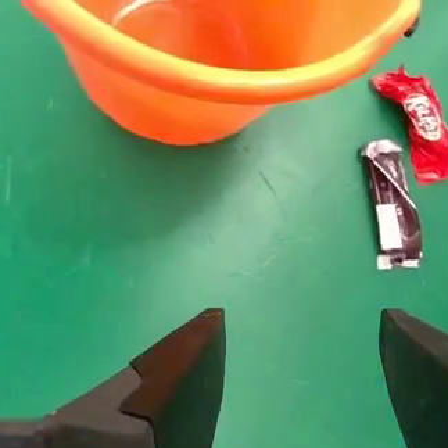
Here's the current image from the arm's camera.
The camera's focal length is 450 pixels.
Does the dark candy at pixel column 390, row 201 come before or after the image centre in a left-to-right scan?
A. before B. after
B
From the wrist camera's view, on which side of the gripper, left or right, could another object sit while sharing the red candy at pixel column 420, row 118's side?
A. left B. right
B
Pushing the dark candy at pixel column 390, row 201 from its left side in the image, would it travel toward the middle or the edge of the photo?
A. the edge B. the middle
A
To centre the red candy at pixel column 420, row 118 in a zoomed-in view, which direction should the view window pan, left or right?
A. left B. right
B
